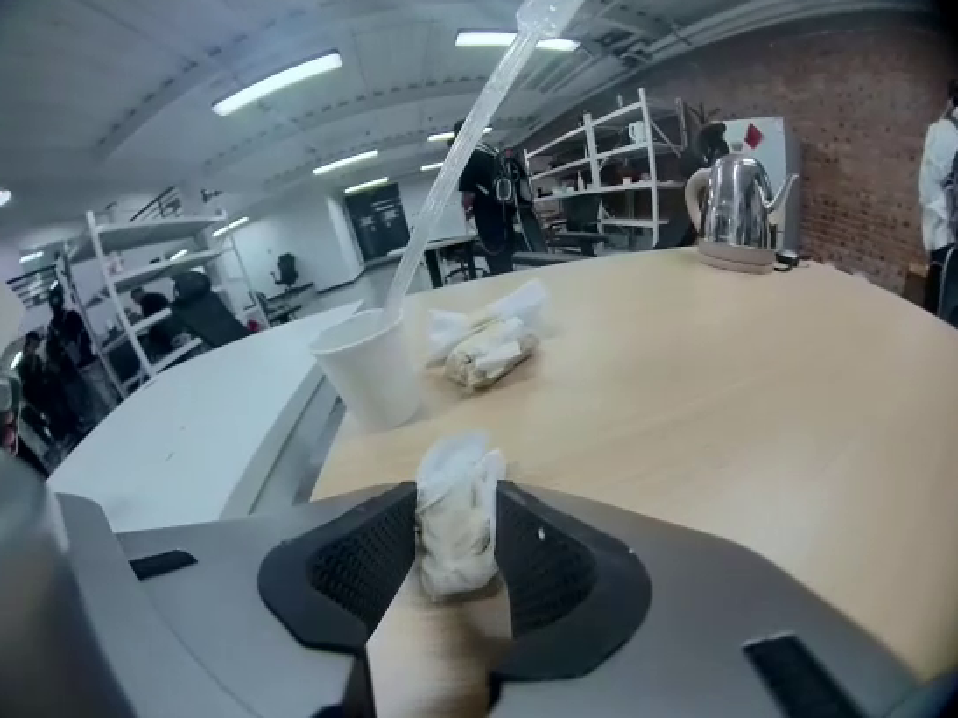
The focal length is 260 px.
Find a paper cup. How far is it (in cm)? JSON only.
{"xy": [363, 358], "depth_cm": 15.7}
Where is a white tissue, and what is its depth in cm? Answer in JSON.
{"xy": [449, 542], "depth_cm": 9.5}
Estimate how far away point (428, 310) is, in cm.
41.5
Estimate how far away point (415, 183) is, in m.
5.490
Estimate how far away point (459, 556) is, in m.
0.094
